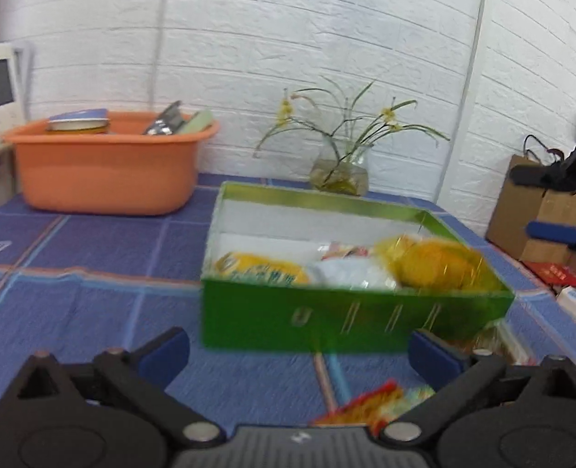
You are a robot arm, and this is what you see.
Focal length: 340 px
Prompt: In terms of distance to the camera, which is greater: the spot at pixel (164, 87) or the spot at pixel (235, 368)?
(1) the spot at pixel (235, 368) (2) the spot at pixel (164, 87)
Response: (2) the spot at pixel (164, 87)

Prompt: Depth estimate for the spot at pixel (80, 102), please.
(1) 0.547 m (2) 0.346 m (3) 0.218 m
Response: (1) 0.547 m

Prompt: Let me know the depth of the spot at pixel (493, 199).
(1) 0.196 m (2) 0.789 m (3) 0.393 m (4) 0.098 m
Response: (2) 0.789 m

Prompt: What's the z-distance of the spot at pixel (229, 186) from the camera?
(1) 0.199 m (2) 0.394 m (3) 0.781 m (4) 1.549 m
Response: (2) 0.394 m

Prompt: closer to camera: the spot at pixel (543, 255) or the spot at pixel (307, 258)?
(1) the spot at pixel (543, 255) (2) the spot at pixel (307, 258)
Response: (2) the spot at pixel (307, 258)

